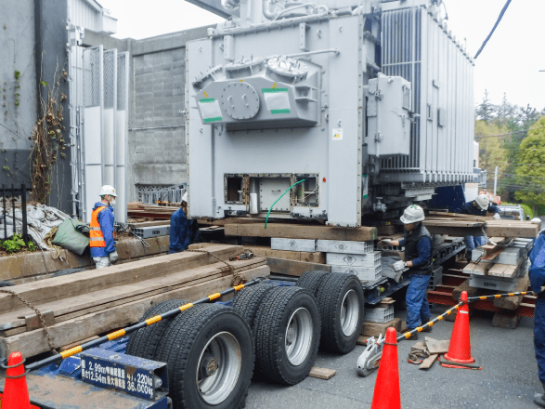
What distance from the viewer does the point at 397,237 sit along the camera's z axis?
7.46m

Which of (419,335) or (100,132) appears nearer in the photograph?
(419,335)

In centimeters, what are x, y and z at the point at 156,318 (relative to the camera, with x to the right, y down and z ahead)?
(-87, 85, 379)

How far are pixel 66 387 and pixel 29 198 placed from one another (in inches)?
240

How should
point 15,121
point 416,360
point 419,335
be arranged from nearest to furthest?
point 416,360 → point 419,335 → point 15,121

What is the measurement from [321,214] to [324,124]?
1.14 m

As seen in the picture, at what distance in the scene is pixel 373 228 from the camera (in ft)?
20.6

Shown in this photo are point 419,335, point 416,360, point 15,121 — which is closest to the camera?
point 416,360

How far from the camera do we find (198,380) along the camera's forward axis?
13.0 ft

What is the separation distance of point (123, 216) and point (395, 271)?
192 inches

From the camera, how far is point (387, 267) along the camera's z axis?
22.5 ft

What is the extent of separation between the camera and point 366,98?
6534 mm

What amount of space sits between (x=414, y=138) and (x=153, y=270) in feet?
13.7

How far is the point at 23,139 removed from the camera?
8441 mm

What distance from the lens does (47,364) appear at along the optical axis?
11.1 feet

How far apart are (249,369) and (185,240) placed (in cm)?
376

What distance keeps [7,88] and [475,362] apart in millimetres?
7884

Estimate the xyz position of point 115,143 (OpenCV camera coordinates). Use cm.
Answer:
(-277, -107, 894)

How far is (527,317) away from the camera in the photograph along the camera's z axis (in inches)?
307

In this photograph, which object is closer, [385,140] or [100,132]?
[385,140]

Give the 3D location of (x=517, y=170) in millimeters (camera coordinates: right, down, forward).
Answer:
(21759, -3008, 44838)

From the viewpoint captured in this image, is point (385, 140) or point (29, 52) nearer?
point (385, 140)

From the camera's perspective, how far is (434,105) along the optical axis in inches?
309
